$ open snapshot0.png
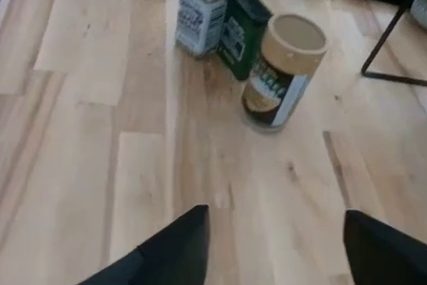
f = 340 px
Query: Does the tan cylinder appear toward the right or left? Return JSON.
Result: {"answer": "right"}
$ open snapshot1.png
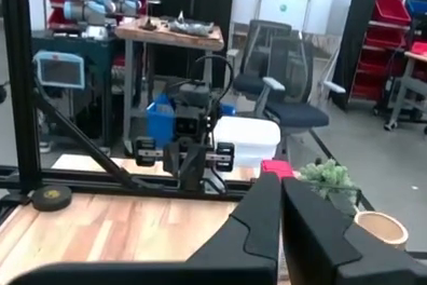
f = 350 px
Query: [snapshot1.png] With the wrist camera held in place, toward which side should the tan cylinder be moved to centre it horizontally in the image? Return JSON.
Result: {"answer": "left"}
